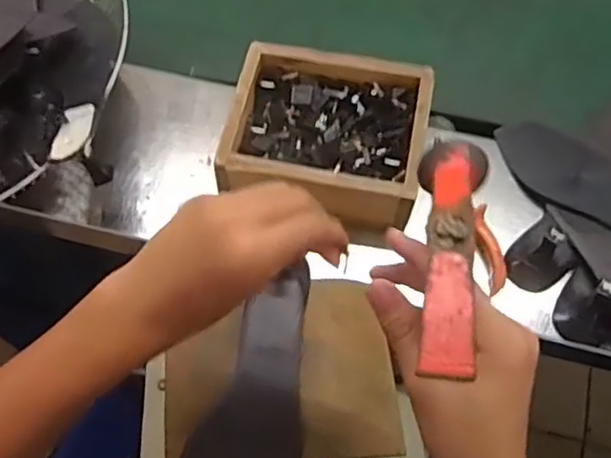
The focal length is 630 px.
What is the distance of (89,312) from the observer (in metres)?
0.368

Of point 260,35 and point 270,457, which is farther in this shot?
point 260,35

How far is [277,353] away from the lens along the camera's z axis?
50.0 centimetres

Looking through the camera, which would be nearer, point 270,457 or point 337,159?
point 270,457

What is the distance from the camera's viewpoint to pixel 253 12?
30.67 inches

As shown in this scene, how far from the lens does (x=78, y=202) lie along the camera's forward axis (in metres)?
0.608

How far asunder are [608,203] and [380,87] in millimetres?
235

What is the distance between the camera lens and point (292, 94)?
63.1 centimetres

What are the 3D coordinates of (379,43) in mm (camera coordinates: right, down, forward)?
(87, -220, 775)

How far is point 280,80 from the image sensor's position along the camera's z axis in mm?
635

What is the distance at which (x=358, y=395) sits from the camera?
49.7 cm

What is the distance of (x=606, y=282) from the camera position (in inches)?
20.86

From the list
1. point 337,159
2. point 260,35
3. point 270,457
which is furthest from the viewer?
point 260,35

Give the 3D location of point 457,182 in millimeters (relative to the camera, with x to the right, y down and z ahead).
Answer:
(78, -23, 333)

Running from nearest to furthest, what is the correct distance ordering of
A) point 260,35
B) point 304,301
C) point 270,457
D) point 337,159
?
1. point 270,457
2. point 304,301
3. point 337,159
4. point 260,35

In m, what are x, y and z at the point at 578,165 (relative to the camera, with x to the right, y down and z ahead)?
(0.258, -0.059, 0.621)

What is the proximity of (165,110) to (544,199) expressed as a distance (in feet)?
1.278

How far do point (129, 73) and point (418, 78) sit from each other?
0.306 metres

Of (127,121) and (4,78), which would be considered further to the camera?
(127,121)

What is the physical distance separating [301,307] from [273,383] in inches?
2.69

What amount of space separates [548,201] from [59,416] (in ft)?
1.547

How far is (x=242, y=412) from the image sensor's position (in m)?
0.486

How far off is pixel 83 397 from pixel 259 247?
14.3 centimetres
